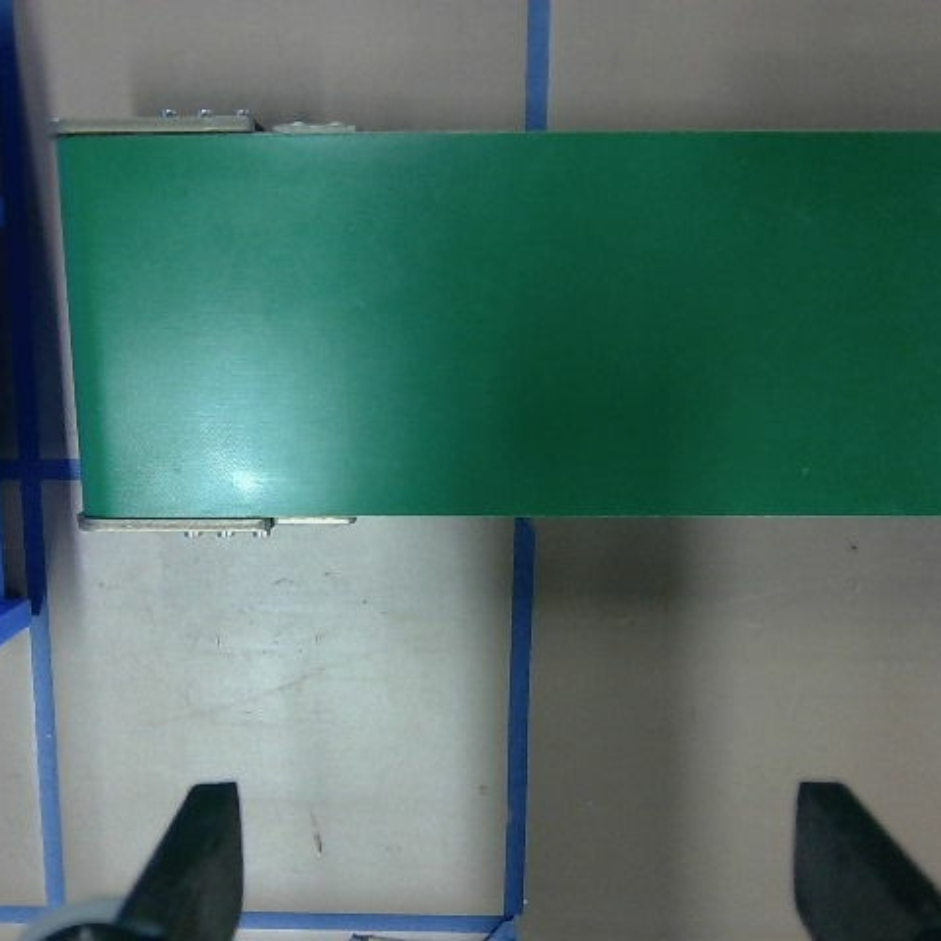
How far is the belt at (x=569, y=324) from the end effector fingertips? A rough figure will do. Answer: Distance is 0.23 m.
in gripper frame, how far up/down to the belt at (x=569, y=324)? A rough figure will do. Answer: Move 0.09 m up.
